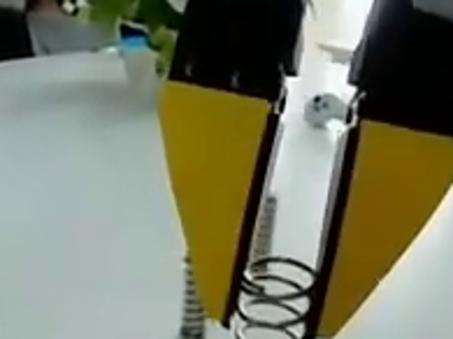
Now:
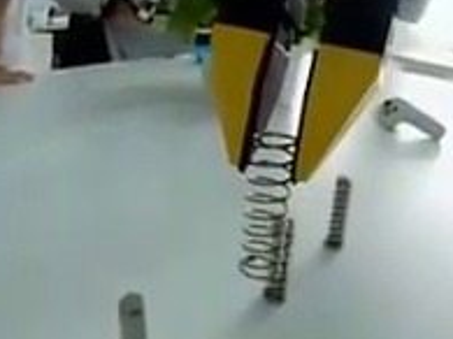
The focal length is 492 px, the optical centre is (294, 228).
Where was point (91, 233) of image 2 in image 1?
[0, 259]
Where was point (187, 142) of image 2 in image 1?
[110, 145]
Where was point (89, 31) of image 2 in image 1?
[13, 24]
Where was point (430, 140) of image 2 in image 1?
hidden
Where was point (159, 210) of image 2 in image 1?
[72, 229]
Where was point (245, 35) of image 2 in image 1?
moved
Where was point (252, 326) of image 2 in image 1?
out of view
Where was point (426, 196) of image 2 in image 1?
hidden
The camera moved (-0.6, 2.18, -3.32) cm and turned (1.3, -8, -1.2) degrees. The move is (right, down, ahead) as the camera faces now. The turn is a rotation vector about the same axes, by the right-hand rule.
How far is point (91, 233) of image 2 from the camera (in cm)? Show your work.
Match in image 1: (0, 259)
Lens distortion: too large to triangulate
Estimated depth ~ 36.6 cm
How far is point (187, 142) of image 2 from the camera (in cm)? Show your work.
Match in image 1: (110, 145)
Lens distortion: too large to triangulate
Estimated depth ~ 61.8 cm
